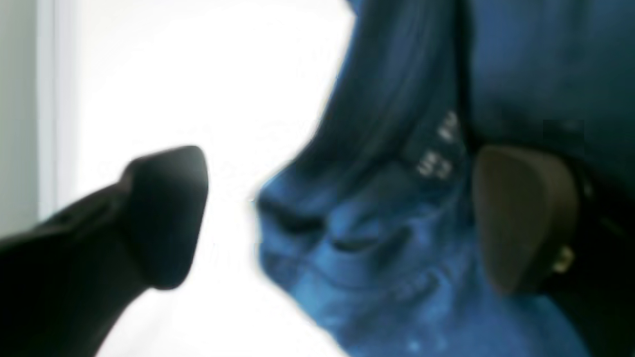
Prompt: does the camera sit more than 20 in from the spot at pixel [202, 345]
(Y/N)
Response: N

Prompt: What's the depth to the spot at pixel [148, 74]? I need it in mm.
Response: 301

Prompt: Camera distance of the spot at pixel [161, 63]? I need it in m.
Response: 0.287

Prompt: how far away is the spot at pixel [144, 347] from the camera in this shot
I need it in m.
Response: 0.372

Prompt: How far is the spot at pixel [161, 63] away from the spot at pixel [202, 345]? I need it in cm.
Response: 23.2

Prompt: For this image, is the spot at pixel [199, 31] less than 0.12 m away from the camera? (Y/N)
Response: N

